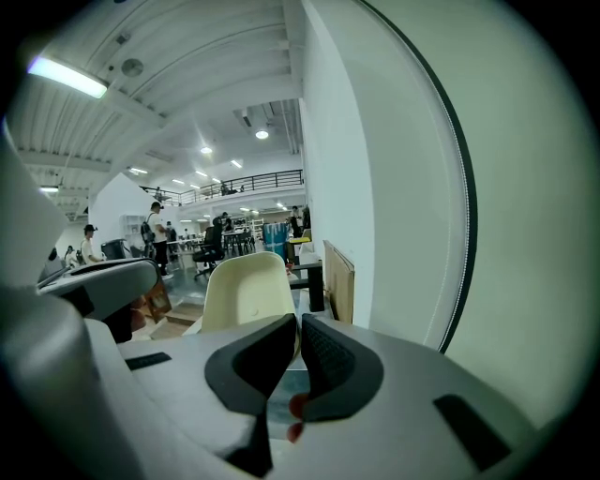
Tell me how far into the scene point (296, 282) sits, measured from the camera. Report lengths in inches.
Looks like 19.8 inches.
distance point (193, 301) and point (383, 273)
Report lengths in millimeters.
I'd say 2465 millimeters.
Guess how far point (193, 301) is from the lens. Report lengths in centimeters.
It's 174.3 centimeters away.
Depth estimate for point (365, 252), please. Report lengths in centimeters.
About 25.6 centimeters.
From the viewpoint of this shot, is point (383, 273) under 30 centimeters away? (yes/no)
yes
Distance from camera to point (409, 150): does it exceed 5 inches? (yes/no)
yes
